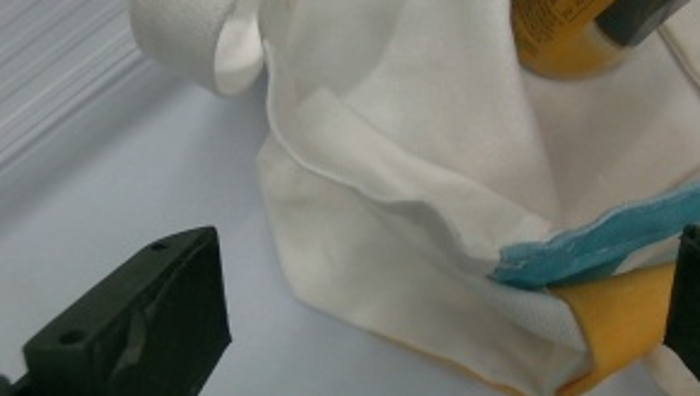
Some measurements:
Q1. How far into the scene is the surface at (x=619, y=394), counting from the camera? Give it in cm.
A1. approx. 20.0 cm

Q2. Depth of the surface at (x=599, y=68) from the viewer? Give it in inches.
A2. approx. 7.5 in

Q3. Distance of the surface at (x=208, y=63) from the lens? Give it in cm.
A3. approx. 12.5 cm

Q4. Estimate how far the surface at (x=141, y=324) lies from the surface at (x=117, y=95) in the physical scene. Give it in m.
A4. approx. 0.154 m

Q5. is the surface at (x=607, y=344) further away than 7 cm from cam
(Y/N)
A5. Y

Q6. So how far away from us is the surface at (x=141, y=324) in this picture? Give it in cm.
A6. approx. 7.2 cm

